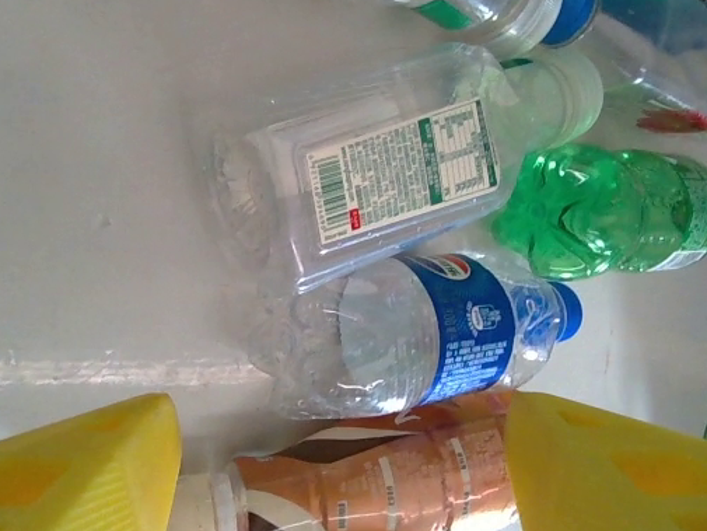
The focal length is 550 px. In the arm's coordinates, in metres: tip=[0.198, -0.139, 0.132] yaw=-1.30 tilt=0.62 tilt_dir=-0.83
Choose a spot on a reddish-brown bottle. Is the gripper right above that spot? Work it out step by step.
Reddish-brown bottle: pixel (360, 484)
Where the gripper would land: (161, 268)
Error right in the image ≈ 0.055 m
Error up in the image ≈ -0.082 m
Image right, in the arm's axes = (cos(yaw), sin(yaw)) = (cos(-1.30), sin(-1.30)) = (0.267, -0.964)
Image up, in the arm's axes = (-sin(yaw), cos(yaw)) = (0.964, 0.267)
Move = error right * image right + error up * image up = 0.055 * (0.267, -0.964) + (-0.082) * (0.964, 0.267) = (-0.064, -0.075) m
Goal = tip + move = (0.198, -0.139) + (-0.064, -0.075) = (0.134, -0.214) m
Length of the move = sqrt((-0.064)^2 + (-0.075)^2) = 0.099 m
Lined up (within 0.02 m)? 0.099 >= 0.02, so no
